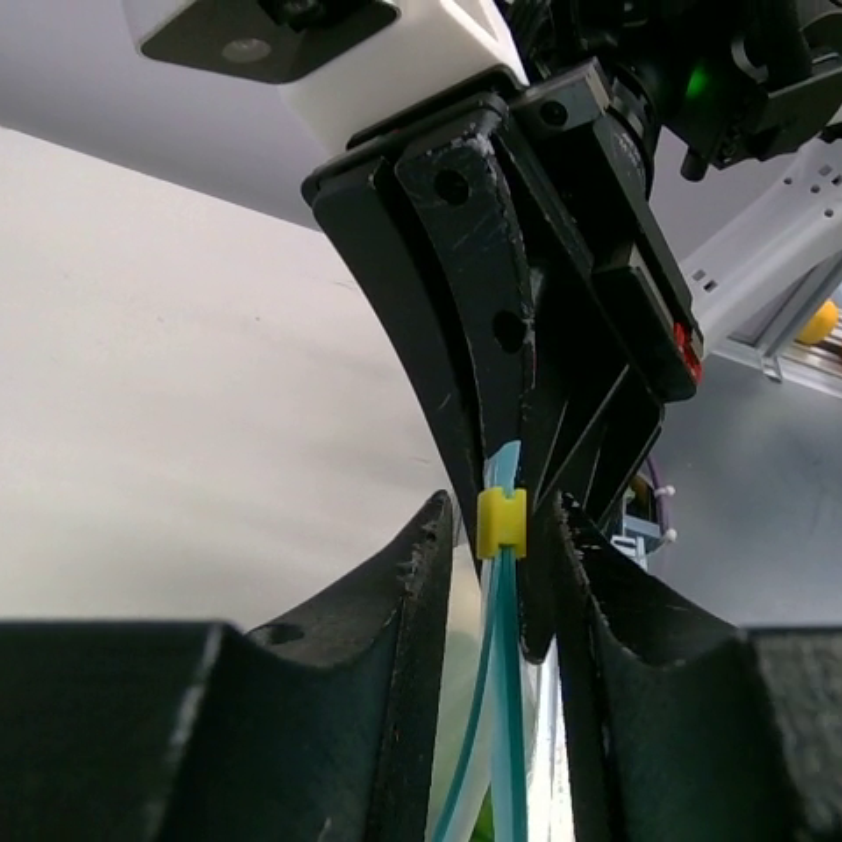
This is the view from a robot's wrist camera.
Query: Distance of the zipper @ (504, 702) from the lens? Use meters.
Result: ~0.137 meters
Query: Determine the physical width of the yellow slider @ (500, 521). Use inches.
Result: ~0.4 inches
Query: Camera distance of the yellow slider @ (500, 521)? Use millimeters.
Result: ~155 millimeters
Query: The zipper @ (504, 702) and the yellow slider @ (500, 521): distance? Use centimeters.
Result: ~3.8 centimeters
